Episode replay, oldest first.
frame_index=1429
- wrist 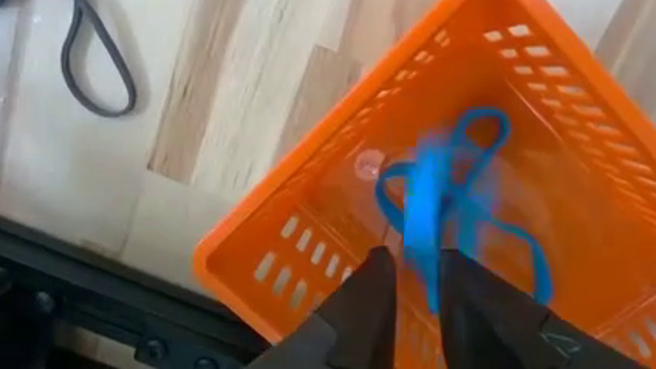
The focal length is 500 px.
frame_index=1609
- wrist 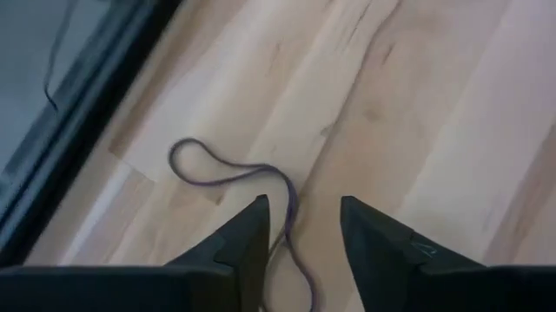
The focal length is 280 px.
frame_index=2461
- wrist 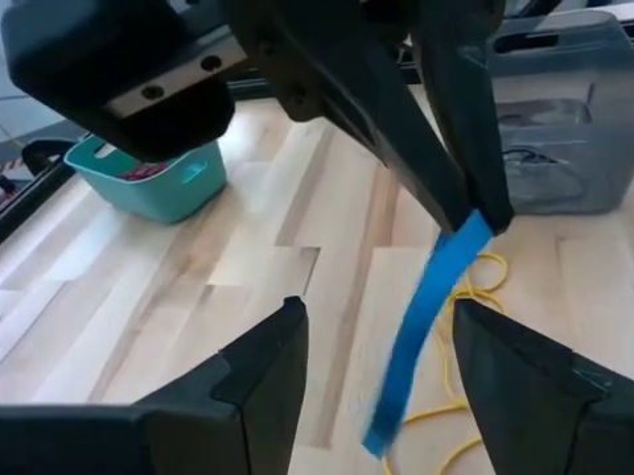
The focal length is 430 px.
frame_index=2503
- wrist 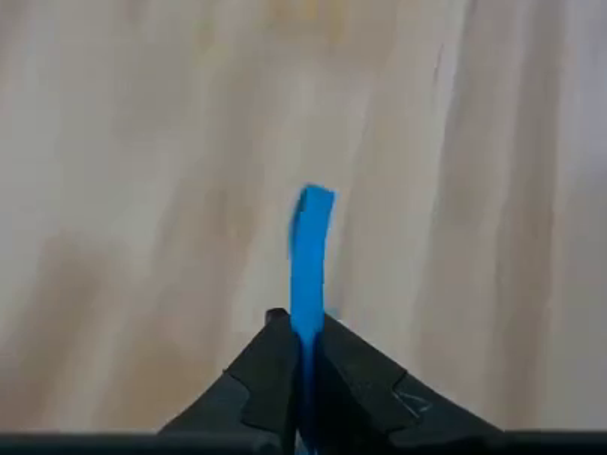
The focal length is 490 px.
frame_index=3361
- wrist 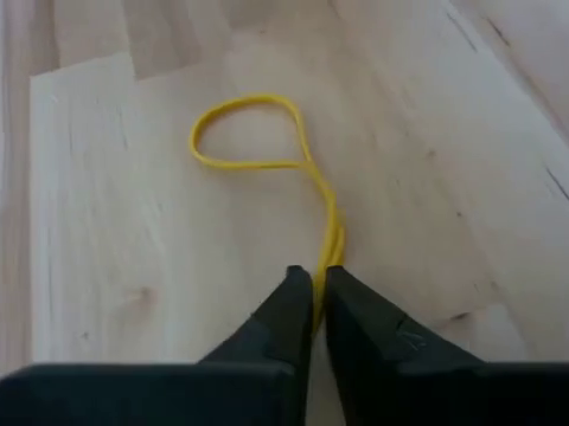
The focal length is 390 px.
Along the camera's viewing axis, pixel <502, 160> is 0.119 m out.
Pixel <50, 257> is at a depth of 0.115 m.
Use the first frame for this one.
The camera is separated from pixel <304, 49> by 0.175 m.
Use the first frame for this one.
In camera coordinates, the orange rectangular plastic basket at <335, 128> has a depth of 0.123 m.
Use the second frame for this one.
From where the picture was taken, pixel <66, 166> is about 0.176 m away.
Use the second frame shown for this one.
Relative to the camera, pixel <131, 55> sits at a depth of 0.179 m.
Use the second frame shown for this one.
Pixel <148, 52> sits 0.188 m from the camera.
